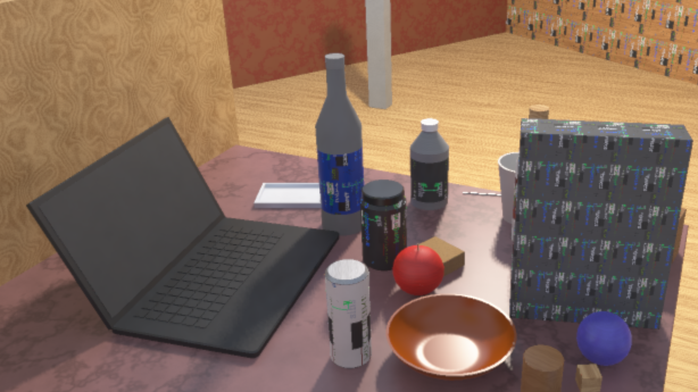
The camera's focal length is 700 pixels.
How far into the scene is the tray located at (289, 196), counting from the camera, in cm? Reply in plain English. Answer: Measured from the camera, the tray located at (289, 196) is 133.4 centimeters away.
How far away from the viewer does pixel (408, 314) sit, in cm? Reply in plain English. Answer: The estimated depth of pixel (408, 314) from the camera is 94.9 centimeters.
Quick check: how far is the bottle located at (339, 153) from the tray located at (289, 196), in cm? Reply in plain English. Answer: The distance separating the bottle located at (339, 153) and the tray located at (289, 196) is roughly 23.6 centimeters.
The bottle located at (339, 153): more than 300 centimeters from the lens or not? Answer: No
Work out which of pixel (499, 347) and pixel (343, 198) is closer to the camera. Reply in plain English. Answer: Pixel (499, 347) and pixel (343, 198) differ in depth, and the closer of them is pixel (499, 347).
